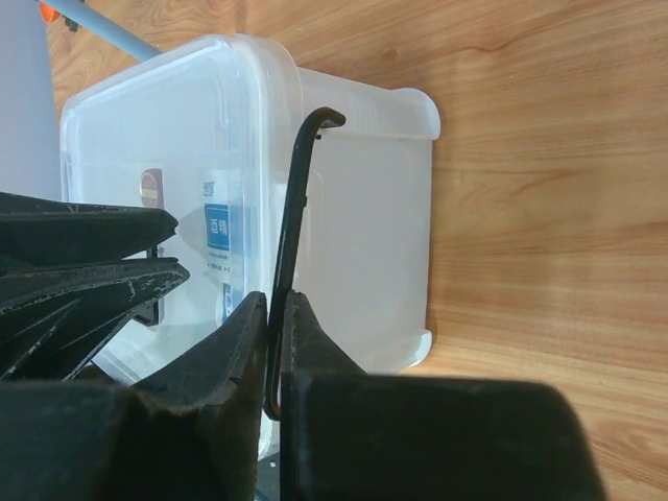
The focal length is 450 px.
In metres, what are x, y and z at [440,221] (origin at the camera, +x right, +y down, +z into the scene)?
(0.057, -0.016, 0.249)

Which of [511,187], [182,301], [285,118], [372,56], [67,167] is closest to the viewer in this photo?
[285,118]

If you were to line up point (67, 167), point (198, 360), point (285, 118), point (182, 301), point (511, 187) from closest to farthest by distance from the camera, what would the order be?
1. point (198, 360)
2. point (285, 118)
3. point (182, 301)
4. point (511, 187)
5. point (67, 167)

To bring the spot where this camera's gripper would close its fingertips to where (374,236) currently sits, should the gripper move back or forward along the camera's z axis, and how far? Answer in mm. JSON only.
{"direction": "forward", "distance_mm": 64}

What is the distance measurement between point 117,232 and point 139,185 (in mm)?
61

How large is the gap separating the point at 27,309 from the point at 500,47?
0.226m

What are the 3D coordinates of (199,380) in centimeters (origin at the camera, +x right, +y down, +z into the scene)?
(-2.3, 2.2, 7.5)

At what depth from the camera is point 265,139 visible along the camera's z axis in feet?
0.494

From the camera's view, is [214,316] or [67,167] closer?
[214,316]

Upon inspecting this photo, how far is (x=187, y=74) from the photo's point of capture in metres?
0.167

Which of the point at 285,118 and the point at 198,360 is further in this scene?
the point at 285,118

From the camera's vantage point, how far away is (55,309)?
0.144 m

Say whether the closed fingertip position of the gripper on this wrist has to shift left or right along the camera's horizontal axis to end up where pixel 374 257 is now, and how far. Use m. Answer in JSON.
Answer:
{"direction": "right", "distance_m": 0.040}

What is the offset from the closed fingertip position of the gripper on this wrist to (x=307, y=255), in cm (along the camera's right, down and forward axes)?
(1.0, -1.5, 3.3)

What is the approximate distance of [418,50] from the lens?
0.245 meters

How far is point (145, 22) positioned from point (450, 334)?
0.438 m

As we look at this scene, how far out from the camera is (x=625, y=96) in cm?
18.7

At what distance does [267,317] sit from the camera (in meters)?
0.130

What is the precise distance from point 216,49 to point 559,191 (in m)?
0.157

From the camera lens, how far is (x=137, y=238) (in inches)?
6.92

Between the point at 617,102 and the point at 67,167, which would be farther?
the point at 67,167

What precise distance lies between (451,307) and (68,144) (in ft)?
0.861

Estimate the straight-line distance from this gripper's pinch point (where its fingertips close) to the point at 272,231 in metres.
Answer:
0.025

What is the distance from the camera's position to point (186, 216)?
0.625 ft

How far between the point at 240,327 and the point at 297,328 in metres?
0.014

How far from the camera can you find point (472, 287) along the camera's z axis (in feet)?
0.790

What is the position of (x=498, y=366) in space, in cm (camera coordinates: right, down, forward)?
(8.3, 5.9, 23.7)
